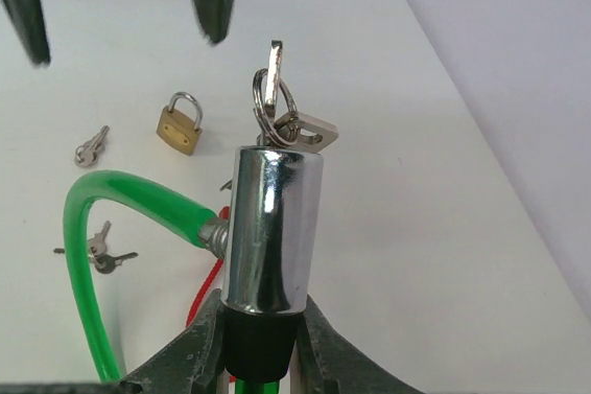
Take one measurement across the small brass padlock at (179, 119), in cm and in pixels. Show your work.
True span: about 3.7 cm
Opposite edges: (162, 111), (201, 131)
Span in the image = sqrt((201 - 162)^2 + (131 - 111)^2) = 44 px
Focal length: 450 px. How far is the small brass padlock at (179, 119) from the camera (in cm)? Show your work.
Depth = focal length * true span / span in the image = 450 * 3.7 / 44 = 37.8 cm
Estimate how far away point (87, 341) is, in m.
0.280
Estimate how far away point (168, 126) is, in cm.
38.6
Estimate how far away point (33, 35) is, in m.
0.129
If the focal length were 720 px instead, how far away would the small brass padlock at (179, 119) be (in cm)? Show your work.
Depth = focal length * true span / span in the image = 720 * 3.7 / 44 = 60.5 cm
